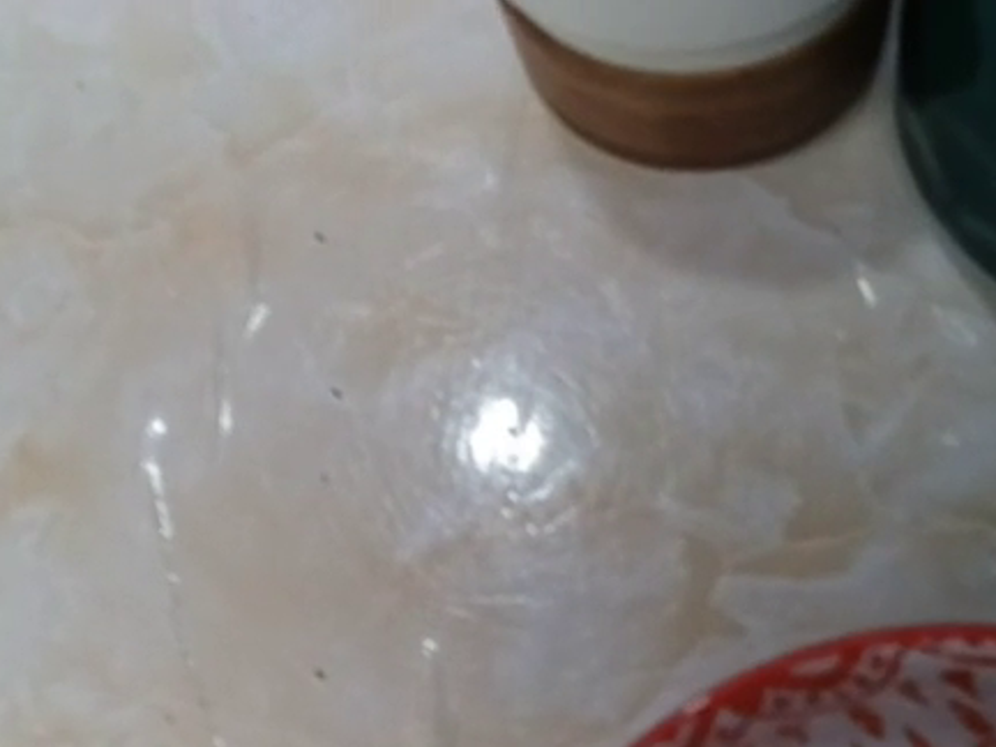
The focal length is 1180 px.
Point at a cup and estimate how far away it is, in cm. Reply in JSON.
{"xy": [676, 77], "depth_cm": 16.9}
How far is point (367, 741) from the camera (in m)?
0.203
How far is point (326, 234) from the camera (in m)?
0.217
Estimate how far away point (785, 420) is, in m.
0.196
